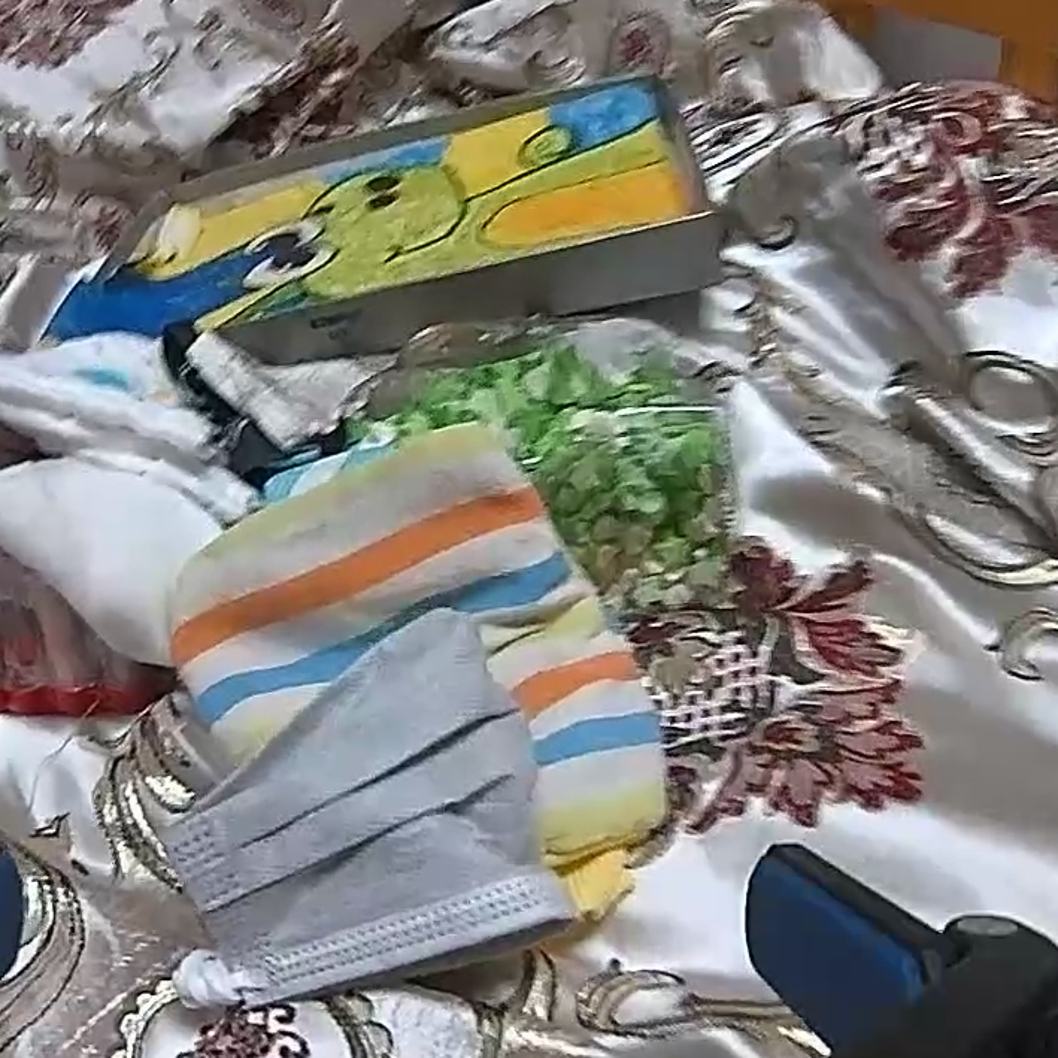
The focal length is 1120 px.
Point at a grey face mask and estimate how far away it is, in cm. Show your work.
Location: (376, 848)
Endpoints: (169, 857), (534, 765)
Size in the image = √((534 - 169)² + (857 - 765)²) = 376 px
Physical size ≈ 10.0 cm
Depth = focal length · physical size / size in the image = 1120 · 10.0 / 376 = 29.8 cm
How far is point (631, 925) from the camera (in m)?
0.286
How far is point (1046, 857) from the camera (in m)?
0.265
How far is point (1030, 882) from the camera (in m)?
0.260
